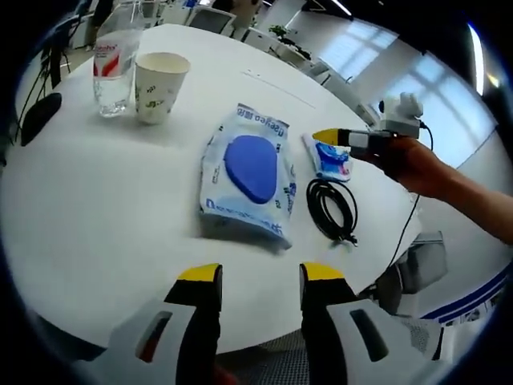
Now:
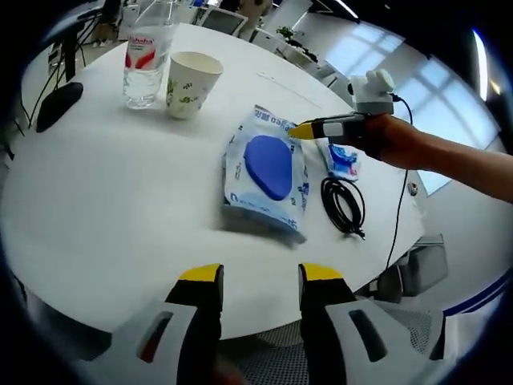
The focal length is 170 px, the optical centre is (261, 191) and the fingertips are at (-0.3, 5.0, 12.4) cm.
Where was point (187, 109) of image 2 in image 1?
[156, 113]
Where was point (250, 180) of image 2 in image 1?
[230, 184]
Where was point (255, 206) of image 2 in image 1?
[233, 212]
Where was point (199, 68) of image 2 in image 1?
[163, 69]
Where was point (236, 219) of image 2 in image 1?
[213, 226]
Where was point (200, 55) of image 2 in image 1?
[167, 56]
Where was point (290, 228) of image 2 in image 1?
[273, 235]
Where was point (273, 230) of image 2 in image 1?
[255, 237]
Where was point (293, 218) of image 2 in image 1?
[278, 222]
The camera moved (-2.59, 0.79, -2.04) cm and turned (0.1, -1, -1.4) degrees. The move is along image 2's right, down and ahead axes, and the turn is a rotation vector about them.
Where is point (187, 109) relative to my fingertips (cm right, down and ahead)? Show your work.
Same point in image 1: (156, 113)
Lens distortion: too large to triangulate
Depth by eye ≈ 18.1 cm
Right of the camera ≈ -9.4 cm
Down from the camera ≈ -10.3 cm
From the fingertips = (right, down, depth) − fingertips = (-9.4, -10.3, 18.1) − (-0.3, 5.0, 12.4) = (-9.1, -15.3, 5.7) cm
Would the fingertips close on that exact spot? no
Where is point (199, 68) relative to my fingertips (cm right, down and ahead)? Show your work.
Same point in image 1: (163, 69)
Lens distortion: too large to triangulate
Depth by eye ≈ 16.1 cm
Right of the camera ≈ -7.7 cm
Down from the camera ≈ -15.4 cm
From the fingertips = (right, down, depth) − fingertips = (-7.7, -15.4, 16.1) − (-0.3, 5.0, 12.4) = (-7.4, -20.4, 3.7) cm
Would the fingertips close on that exact spot? no
